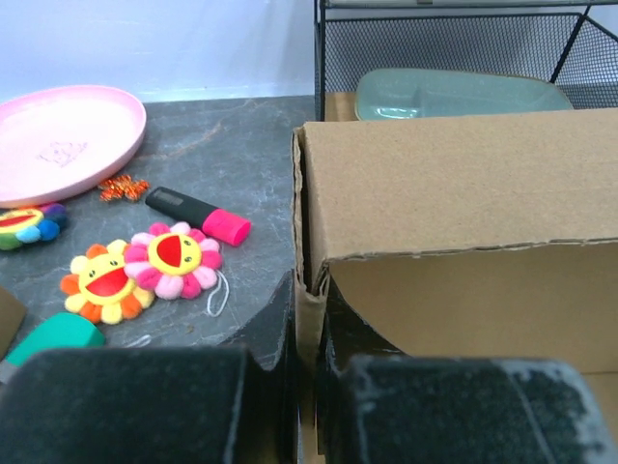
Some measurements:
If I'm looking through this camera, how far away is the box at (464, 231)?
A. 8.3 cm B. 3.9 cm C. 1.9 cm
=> A
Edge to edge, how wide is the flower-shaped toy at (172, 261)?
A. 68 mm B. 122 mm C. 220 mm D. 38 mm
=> A
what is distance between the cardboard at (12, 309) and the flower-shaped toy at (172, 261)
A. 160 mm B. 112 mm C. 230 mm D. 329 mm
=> B
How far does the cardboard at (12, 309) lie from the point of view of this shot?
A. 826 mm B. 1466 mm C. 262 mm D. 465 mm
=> C
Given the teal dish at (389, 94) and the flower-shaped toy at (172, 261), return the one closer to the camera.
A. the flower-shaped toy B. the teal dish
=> A
